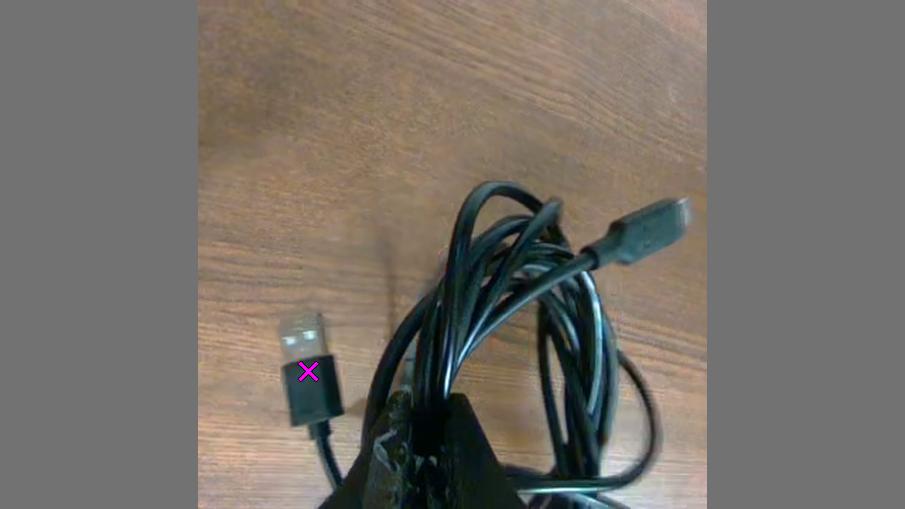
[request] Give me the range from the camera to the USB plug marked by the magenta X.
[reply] Around 9.9 inches.
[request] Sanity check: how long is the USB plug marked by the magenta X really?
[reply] I make the USB plug marked by the magenta X about 2.3 inches.
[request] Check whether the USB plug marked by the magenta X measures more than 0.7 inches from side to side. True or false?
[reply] true
